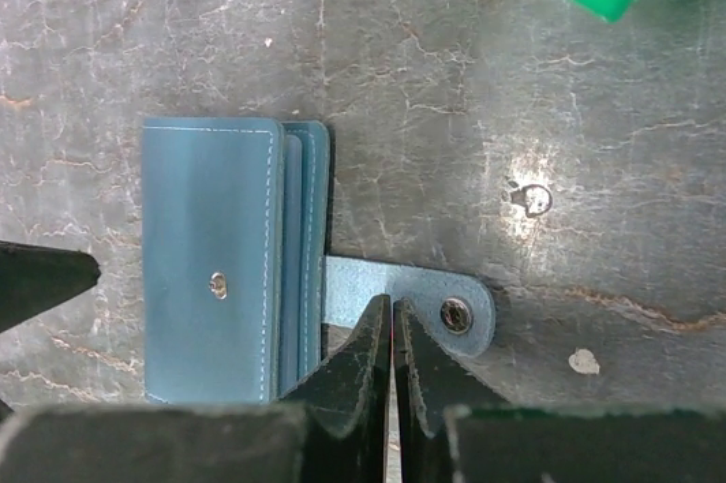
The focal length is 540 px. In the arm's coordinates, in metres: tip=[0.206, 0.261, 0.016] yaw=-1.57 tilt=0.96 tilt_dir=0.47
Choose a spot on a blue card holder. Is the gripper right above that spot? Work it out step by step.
Blue card holder: at (235, 187)
Spot straight below the gripper: (404, 306)
Offset right in the image: about -0.046 m
Offset up in the image: about 0.035 m
Image right, in the arm's axes = (cos(yaw), sin(yaw)) = (cos(-1.57), sin(-1.57)) = (0.001, -1.000)
Image up, in the arm's axes = (-sin(yaw), cos(yaw)) = (1.000, 0.001)
Move = offset right * image right + offset up * image up = -0.046 * (0.001, -1.000) + 0.035 * (1.000, 0.001) = (0.035, 0.046) m
New position = tip + move = (0.206, 0.261) + (0.035, 0.046) = (0.241, 0.307) m
Length of the move = sqrt(0.035^2 + 0.046^2) = 0.058 m
Lined up (within 0.02 m)? 0.058 >= 0.02, so no
